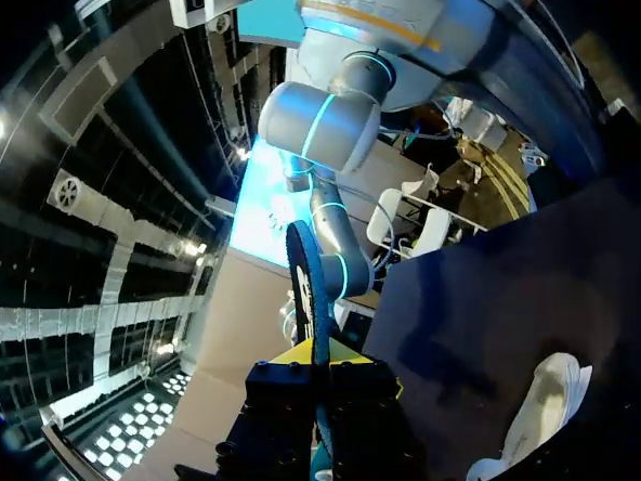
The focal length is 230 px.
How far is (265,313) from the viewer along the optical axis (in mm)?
2205

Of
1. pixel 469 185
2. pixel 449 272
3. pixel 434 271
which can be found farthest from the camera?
pixel 469 185

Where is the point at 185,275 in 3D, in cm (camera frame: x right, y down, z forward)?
(-502.0, 125.3, 740.0)

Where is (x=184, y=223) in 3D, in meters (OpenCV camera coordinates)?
(-4.535, -0.607, 6.687)

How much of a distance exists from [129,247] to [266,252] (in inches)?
193.65

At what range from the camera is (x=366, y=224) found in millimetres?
2293

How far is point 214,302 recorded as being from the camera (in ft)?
7.105

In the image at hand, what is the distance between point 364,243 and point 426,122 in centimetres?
148.1

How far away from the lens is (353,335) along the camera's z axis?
1697mm

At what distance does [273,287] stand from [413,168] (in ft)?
6.770

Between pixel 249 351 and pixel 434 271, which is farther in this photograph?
pixel 249 351

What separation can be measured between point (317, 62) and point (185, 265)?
27.897ft

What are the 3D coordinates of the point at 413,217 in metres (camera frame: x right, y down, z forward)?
(0.918, -0.238, 2.142)

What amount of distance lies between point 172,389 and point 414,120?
32.146 ft

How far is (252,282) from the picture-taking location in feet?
7.245

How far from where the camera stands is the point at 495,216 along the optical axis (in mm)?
1304

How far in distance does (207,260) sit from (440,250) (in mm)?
8634

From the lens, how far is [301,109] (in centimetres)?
29.3

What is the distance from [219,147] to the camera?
693.0 cm

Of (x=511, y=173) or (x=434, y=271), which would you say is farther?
(x=511, y=173)

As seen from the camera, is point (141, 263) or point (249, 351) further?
point (141, 263)

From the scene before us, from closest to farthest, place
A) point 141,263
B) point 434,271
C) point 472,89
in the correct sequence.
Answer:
point 472,89 → point 434,271 → point 141,263

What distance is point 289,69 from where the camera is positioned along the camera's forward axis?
8.351 feet
